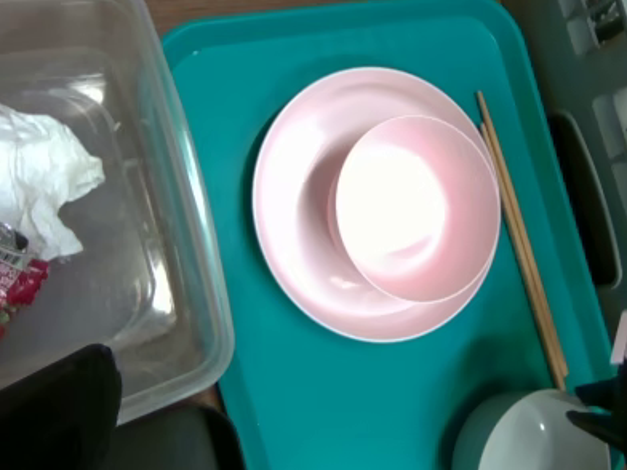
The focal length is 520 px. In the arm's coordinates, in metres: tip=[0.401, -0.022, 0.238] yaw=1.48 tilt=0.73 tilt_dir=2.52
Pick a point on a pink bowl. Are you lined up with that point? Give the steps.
Pink bowl: at (416, 187)
Spot straight below the gripper: (227, 314)
Error right in the picture ~ 0.146 m
Error up in the picture ~ 0.080 m
Picture right, in the arm's axes = (cos(yaw), sin(yaw)) = (cos(1.48), sin(1.48)) = (0.091, 0.996)
Picture up, in the arm's axes = (-sin(yaw), cos(yaw)) = (-0.996, 0.091)
Move = error right * picture right + error up * picture up = 0.146 * (0.091, 0.996) + 0.080 * (-0.996, 0.091) = (-0.066, 0.153) m
Goal = tip + move = (0.401, -0.022) + (-0.066, 0.153) = (0.335, 0.131) m
Distance to move = sqrt((-0.066)**2 + 0.153**2) = 0.167 m
Lined up (within 0.02 m)? 0.167 >= 0.02, so no
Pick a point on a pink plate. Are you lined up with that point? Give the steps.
Pink plate: at (359, 98)
Spot straight below the gripper: (227, 314)
Error right in the picture ~ 0.098 m
Error up in the picture ~ 0.138 m
Picture right, in the arm's axes = (cos(yaw), sin(yaw)) = (cos(1.48), sin(1.48)) = (0.091, 0.996)
Picture up, in the arm's axes = (-sin(yaw), cos(yaw)) = (-0.996, 0.091)
Move = error right * picture right + error up * picture up = 0.098 * (0.091, 0.996) + 0.138 * (-0.996, 0.091) = (-0.129, 0.110) m
Goal = tip + move = (0.401, -0.022) + (-0.129, 0.110) = (0.272, 0.088) m
Distance to move = sqrt((-0.129)**2 + 0.110**2) = 0.170 m
Lined up (within 0.02 m)? 0.170 >= 0.02, so no
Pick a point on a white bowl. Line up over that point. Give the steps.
White bowl: at (519, 438)
Spot straight below the gripper: (227, 314)
Error right in the picture ~ 0.235 m
Error up in the picture ~ -0.105 m
Picture right, in the arm's axes = (cos(yaw), sin(yaw)) = (cos(1.48), sin(1.48)) = (0.091, 0.996)
Picture up, in the arm's axes = (-sin(yaw), cos(yaw)) = (-0.996, 0.091)
Move = error right * picture right + error up * picture up = 0.235 * (0.091, 0.996) + (-0.105) * (-0.996, 0.091) = (0.126, 0.225) m
Goal = tip + move = (0.401, -0.022) + (0.126, 0.225) = (0.527, 0.203) m
Distance to move = sqrt(0.126**2 + 0.225**2) = 0.258 m
Already lined up (within 0.02 m)? 0.258 >= 0.02, so no
